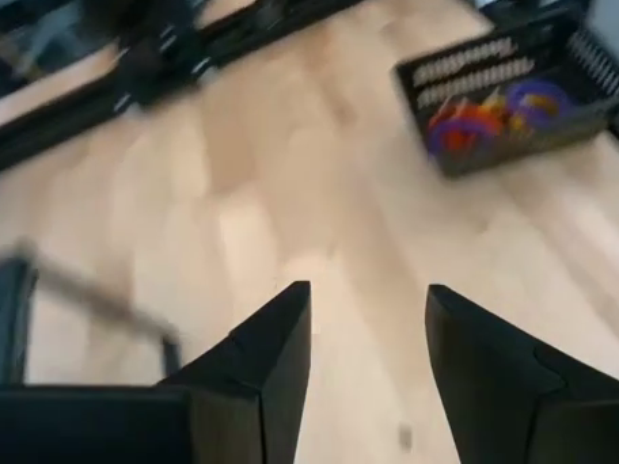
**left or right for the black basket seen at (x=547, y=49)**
right

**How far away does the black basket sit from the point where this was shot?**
37.8 centimetres

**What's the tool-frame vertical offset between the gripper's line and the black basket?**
up by 6.9 centimetres

